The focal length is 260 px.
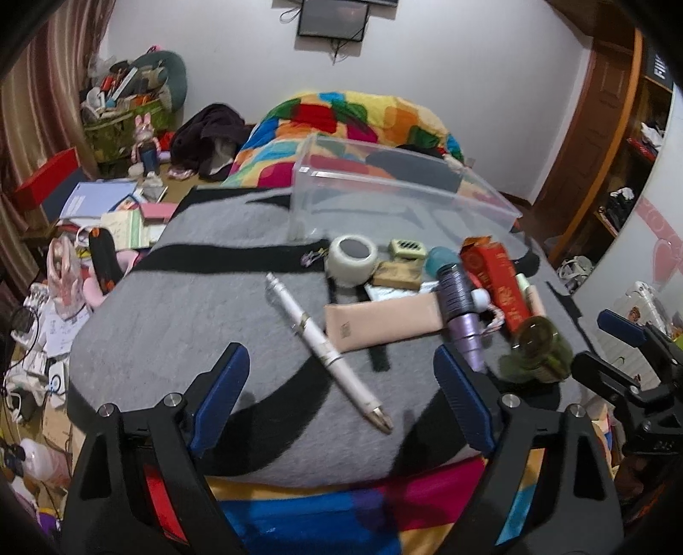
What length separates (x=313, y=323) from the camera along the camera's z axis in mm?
172

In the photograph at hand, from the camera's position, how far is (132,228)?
0.511 meters

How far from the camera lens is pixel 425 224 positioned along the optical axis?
25.9cm

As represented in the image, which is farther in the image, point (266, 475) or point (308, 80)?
point (308, 80)

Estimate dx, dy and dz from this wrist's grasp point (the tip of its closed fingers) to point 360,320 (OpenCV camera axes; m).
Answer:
(0.013, -0.005, 0.043)

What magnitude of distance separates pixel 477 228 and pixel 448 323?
0.140m

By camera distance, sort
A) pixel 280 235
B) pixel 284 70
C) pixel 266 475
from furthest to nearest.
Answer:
pixel 284 70, pixel 280 235, pixel 266 475

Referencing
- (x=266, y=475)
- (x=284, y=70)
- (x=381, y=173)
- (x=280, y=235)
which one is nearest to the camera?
(x=266, y=475)

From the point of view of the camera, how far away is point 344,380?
0.145m

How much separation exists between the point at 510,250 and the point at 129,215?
2.770 feet

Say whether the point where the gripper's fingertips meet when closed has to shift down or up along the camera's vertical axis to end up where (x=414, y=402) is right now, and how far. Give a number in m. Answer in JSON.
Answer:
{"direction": "down", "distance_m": 0.045}

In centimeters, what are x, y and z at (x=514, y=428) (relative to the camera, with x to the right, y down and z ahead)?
(5.0, 4.4, 5.4)

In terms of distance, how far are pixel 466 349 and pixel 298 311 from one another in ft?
0.394

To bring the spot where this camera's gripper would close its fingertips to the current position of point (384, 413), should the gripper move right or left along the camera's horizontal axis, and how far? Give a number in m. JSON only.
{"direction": "right", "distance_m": 0.025}

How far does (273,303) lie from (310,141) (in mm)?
240

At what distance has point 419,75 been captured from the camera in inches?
52.15

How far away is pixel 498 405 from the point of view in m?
0.066

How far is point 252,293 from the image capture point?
195 mm

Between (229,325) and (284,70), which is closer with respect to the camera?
(229,325)

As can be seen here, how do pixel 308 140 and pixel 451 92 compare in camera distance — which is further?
pixel 451 92

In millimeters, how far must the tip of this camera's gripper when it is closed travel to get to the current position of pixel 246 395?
65

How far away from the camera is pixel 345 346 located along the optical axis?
0.167 metres

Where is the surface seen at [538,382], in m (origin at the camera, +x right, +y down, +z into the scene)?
(0.166, 0.090, 0.161)

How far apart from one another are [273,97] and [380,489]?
1898 mm

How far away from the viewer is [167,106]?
1.131 metres

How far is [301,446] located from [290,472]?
0.060 feet

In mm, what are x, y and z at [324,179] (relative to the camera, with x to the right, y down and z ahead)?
(-16, -85, 222)
